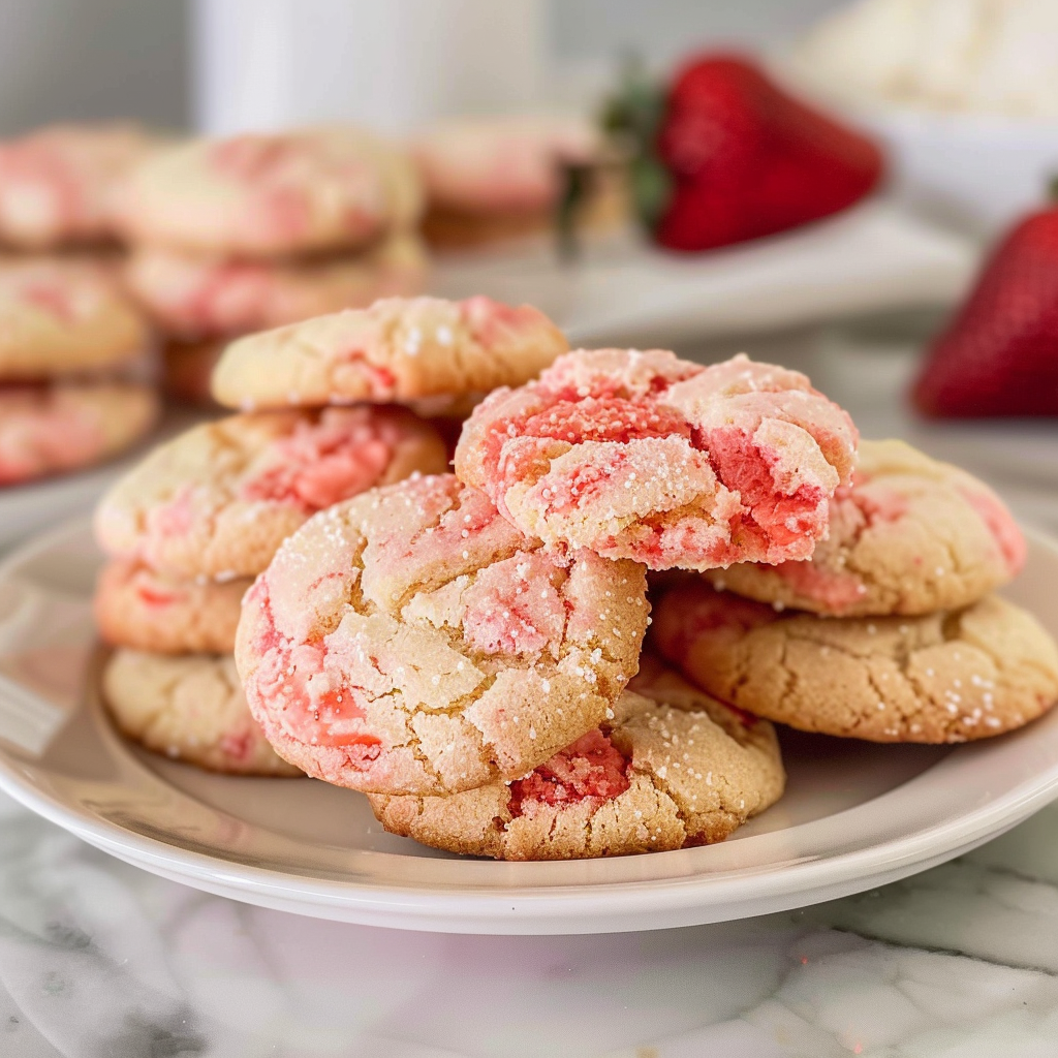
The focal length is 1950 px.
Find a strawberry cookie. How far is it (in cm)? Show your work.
Location: (614, 785)
Edges: (389, 830), (776, 747)
Size in the image = √((776 - 389)² + (830 - 747)²) = 396 px
True size ≈ 6.6 cm
Distance from the camera = focal length · true size / size in the image = 1950 · 6.6 / 396 = 32.5 cm
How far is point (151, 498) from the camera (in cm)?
38.0
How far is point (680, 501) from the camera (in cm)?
30.4
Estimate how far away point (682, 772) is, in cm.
32.7
